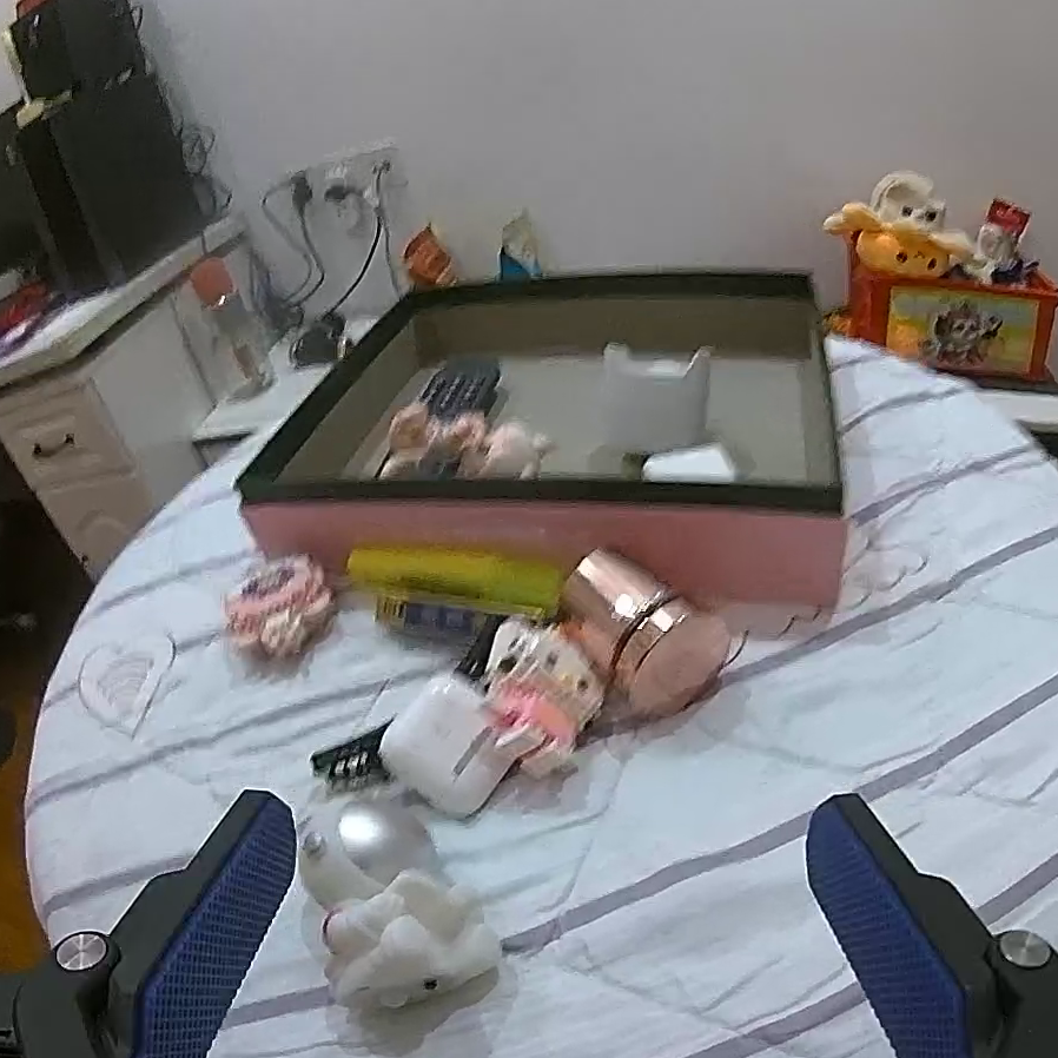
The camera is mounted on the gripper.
Considering the gripper fingers open to 2 inches, is the rose-gold cylinder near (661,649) too wide to fit between them? Reply YES or NO.
Answer:
NO
left or right: which way does the small pink-white toy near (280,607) go to reach the rose-gold cylinder?
Answer:
right
